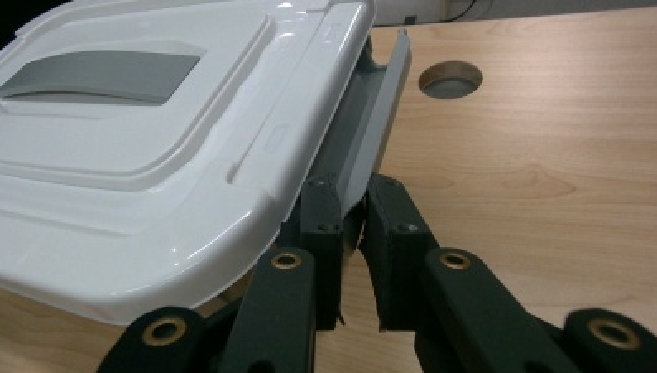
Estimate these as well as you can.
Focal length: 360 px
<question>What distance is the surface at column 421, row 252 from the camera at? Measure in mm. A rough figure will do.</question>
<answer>~76 millimetres</answer>
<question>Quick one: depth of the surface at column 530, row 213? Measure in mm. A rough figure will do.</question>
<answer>~211 millimetres</answer>
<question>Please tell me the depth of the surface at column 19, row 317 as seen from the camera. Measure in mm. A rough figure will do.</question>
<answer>~256 millimetres</answer>
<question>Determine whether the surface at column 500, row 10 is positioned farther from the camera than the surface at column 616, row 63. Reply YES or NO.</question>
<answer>YES</answer>
